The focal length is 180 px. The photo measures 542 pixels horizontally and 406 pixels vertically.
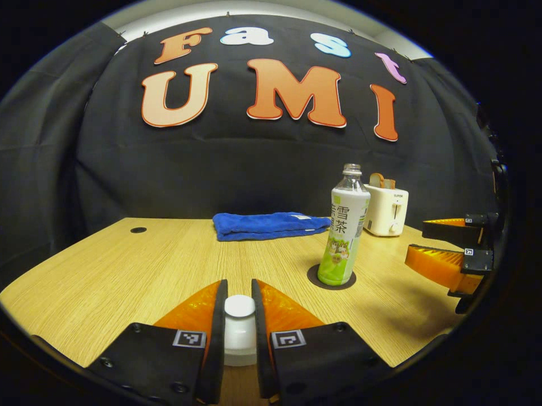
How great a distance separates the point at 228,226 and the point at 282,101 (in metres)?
0.524

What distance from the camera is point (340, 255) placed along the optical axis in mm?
264

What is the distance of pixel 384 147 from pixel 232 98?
0.644 metres

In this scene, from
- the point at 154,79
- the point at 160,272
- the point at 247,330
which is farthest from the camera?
the point at 154,79

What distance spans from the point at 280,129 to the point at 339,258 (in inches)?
20.12

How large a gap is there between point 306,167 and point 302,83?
0.378 meters

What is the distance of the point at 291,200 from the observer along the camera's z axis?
0.666m

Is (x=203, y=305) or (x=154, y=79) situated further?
(x=154, y=79)

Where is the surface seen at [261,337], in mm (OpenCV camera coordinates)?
(-1, 77, 68)

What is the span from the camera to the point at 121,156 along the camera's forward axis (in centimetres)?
50.1

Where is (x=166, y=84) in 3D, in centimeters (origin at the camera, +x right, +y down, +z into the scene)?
(-37.6, -54.3, 47.3)

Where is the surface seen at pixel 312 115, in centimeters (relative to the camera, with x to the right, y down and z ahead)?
(16.6, -35.9, 58.0)

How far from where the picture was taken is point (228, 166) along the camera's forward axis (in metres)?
0.601

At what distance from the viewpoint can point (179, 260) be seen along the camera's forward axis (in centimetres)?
34.0

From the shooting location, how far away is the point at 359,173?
0.793 ft

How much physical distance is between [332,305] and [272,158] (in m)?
0.532

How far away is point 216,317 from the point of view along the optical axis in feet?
0.272

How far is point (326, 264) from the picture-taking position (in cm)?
28.6

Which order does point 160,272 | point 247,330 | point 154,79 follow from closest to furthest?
point 247,330 → point 160,272 → point 154,79

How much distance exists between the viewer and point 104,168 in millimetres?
482

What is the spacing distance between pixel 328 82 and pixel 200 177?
26.52 inches

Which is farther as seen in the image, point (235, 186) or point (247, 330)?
point (235, 186)
